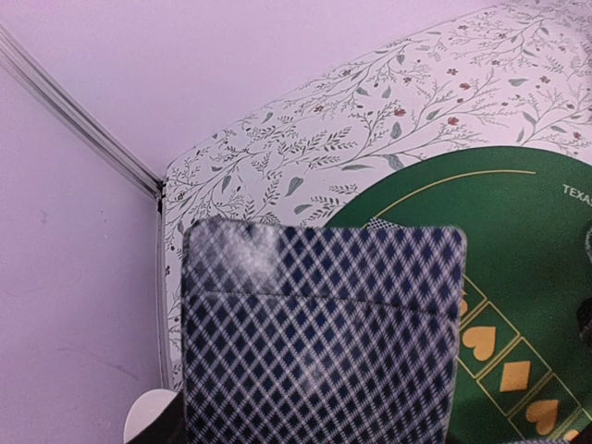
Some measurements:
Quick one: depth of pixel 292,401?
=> 5.7 centimeters
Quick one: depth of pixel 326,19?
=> 43.1 centimeters
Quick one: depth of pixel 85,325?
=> 31.4 centimeters
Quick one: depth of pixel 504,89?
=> 33.7 centimeters
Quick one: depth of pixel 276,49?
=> 45.4 centimeters
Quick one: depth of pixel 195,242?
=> 6.4 centimeters
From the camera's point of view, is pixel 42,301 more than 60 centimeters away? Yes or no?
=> No
